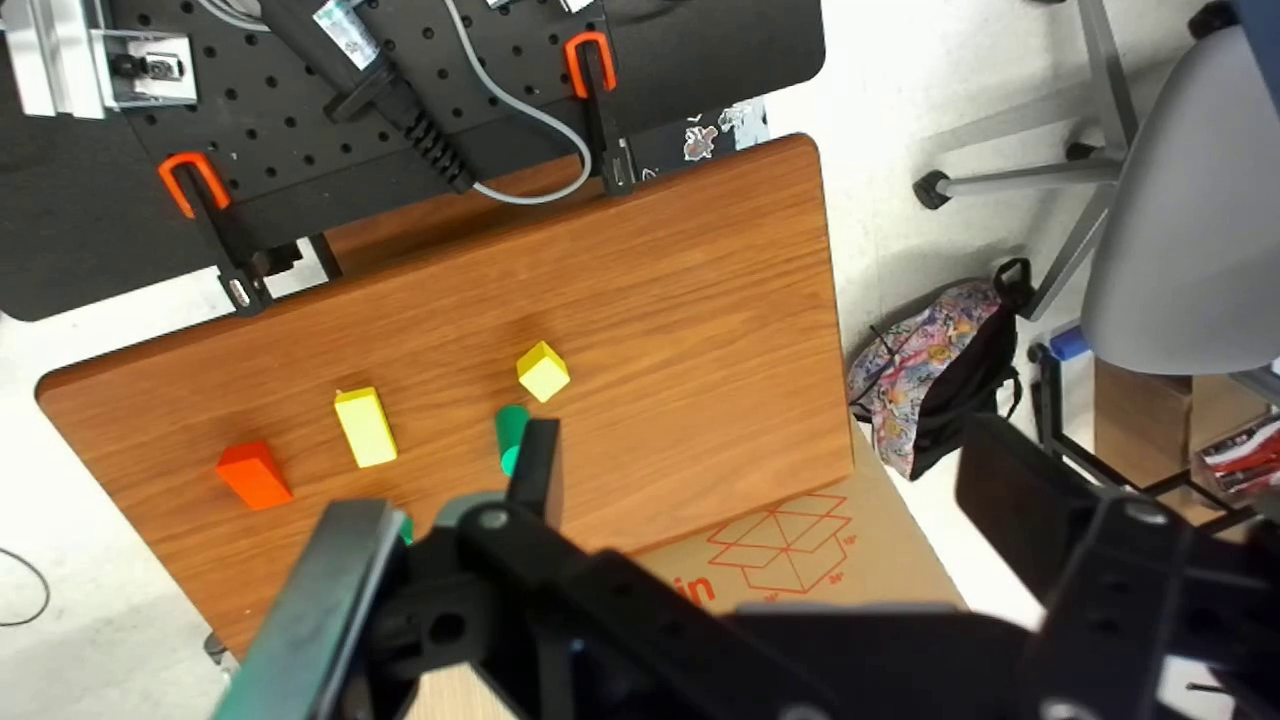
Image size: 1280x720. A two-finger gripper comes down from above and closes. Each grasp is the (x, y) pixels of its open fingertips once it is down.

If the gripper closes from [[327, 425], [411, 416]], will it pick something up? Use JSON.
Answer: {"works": true}

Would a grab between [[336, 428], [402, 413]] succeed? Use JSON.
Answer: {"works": true}

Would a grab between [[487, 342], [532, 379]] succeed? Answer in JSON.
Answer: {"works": false, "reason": "finger_hits_object"}

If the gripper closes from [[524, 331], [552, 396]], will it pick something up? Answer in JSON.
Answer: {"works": true}

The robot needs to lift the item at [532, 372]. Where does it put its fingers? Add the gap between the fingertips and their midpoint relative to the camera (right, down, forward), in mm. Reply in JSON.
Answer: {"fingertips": [[517, 385], [566, 344]], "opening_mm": 51, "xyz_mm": [-78, 2, 573]}

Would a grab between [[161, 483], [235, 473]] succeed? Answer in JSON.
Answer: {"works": false, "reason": "finger_hits_object"}

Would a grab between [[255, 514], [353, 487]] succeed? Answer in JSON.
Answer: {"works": false, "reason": "slips"}

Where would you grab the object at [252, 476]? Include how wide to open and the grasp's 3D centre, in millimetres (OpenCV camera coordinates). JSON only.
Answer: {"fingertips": [[224, 490], [292, 452]], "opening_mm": 60, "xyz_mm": [-293, 83, 562]}

